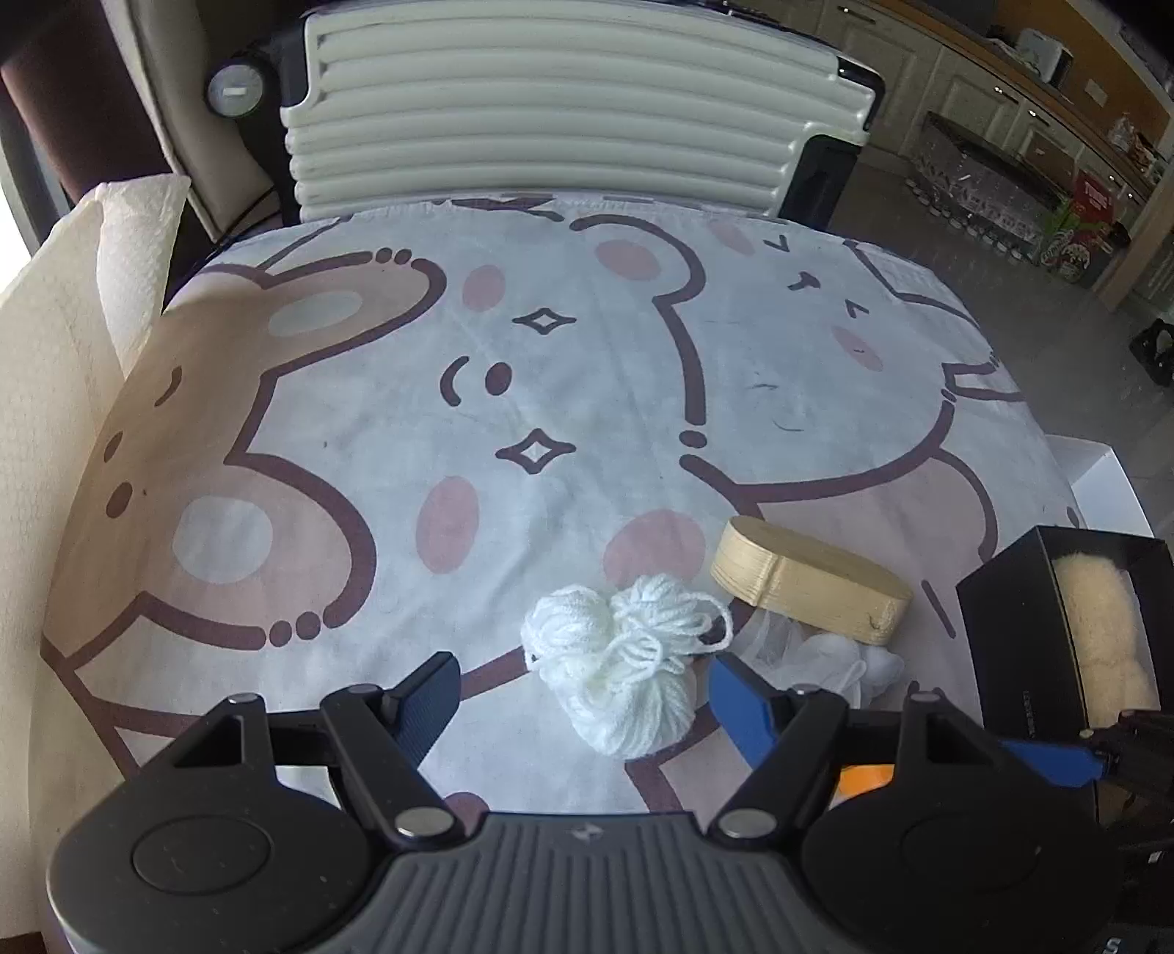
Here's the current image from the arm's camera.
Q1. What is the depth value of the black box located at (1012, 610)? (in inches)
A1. I'd say 8.2 inches.

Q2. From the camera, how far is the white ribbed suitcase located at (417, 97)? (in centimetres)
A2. Looks like 28.7 centimetres.

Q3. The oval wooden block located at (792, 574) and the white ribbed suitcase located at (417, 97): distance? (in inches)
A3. It's about 15.6 inches.

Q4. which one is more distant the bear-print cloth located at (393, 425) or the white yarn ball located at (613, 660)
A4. Probably the bear-print cloth.

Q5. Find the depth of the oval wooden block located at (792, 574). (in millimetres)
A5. Around 203 millimetres.

